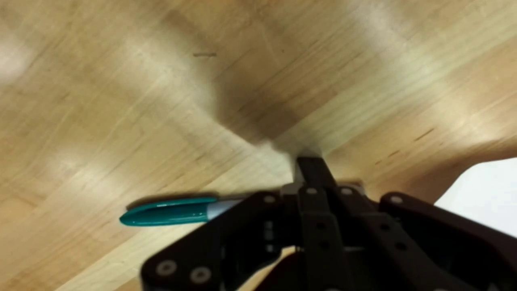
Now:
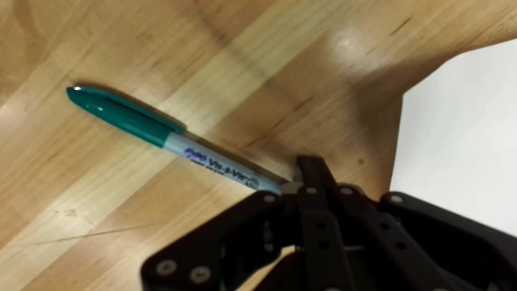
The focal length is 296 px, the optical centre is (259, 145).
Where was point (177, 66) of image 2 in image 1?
[219, 159]
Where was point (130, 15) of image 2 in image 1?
[179, 120]
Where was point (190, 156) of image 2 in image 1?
hidden
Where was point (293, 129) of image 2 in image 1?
hidden
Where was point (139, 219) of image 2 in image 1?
hidden
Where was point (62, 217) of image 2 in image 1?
[113, 266]
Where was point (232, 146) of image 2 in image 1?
hidden
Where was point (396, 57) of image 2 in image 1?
[417, 158]
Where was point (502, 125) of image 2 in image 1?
[502, 212]
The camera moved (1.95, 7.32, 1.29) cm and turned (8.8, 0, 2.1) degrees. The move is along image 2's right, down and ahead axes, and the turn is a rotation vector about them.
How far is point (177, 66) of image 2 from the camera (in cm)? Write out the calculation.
Match in image 1: (219, 159)
Lens distortion: small
Corrected for the turn = (219, 159) rotated by (-8.8, 0, -2.1) degrees = (220, 207)
Shift in y = 207 − 66 = 141 px
Pixels from centre = 207 − 145 = 62 px
Depth = (focal length × move down − pixels from centre × move ahead) ÷ shift = (296 × 7.32 − 62 × 1.29) ÷ 141 = (2166.72 − 79.98) ÷ 141 = 2086.74 ÷ 141 = 14.8 cm
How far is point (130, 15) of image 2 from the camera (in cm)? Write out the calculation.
Match in image 1: (179, 120)
Lens distortion: small
Corrected for the turn = (179, 120) rotated by (-8.8, 0, -2.1) degrees = (179, 168)
Shift in y = 168 − 15 = 153 px
Pixels from centre = 168 − 145 = 23 px
Depth = (focal length × move down − pixels from centre × move ahead) ÷ shift = (296 × 7.32 − 23 × 1.29) ÷ 153 = (2166.72 − 29.67) ÷ 153 = 2137.05 ÷ 153 = 14.0 cm
